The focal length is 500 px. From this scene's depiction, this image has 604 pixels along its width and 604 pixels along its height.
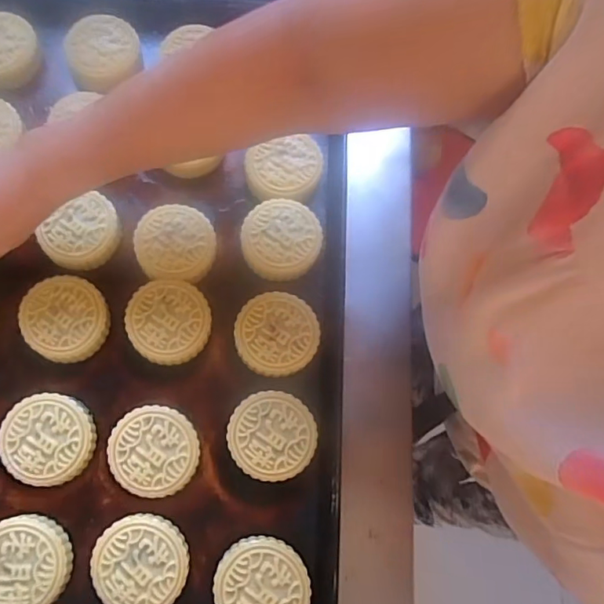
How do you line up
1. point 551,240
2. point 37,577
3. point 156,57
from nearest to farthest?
point 551,240 < point 37,577 < point 156,57

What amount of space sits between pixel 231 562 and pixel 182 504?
0.062 metres

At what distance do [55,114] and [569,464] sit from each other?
0.488 metres

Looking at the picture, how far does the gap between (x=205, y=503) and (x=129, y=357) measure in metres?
0.140

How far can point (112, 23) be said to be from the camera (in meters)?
0.490

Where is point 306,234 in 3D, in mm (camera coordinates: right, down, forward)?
(0, -57, 452)

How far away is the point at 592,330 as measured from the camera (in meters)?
0.263

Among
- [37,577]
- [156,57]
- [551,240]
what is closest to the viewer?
[551,240]

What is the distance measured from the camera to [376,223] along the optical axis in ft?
1.742

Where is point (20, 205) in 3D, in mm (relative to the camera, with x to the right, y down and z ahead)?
(-204, -68, 344)

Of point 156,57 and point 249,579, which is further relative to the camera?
point 156,57

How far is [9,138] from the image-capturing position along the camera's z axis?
442 mm

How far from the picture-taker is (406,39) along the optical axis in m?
0.265

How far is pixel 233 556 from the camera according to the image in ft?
1.194

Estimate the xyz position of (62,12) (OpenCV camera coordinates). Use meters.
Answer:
(-0.242, -0.286, 0.498)

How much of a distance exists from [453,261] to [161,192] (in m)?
0.274

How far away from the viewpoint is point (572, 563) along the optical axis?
289mm

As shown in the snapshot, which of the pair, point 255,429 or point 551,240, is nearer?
point 551,240

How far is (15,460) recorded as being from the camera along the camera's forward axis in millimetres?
358

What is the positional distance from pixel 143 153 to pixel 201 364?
179mm

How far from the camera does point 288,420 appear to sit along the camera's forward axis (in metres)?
0.401

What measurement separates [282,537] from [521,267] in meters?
0.269
